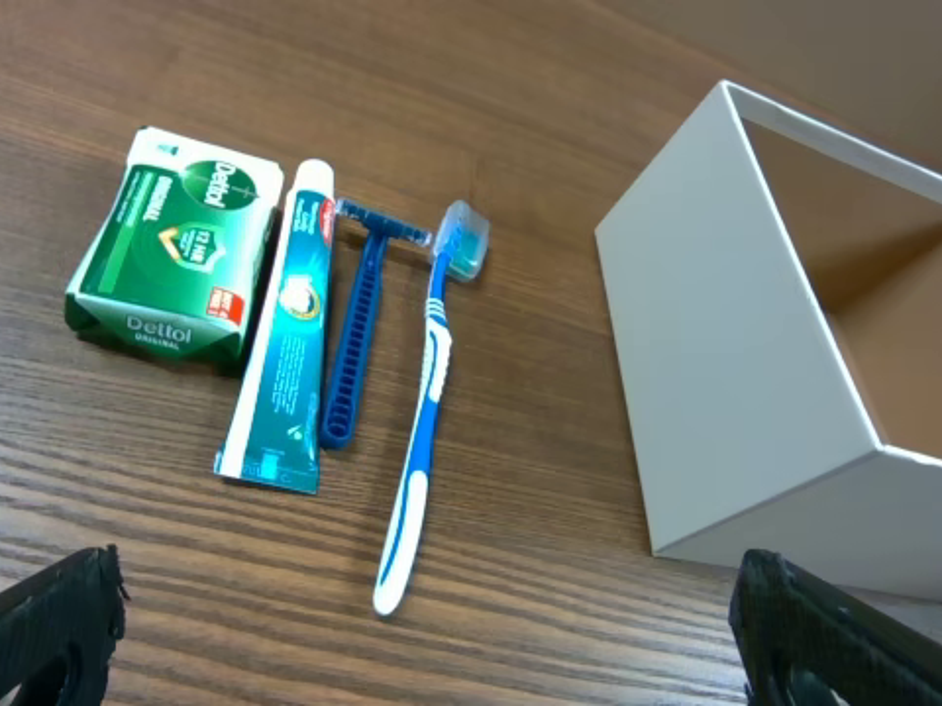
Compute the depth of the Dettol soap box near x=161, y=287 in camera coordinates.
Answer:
0.206 meters.
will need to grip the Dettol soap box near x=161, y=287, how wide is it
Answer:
I'd put it at 0.052 meters.
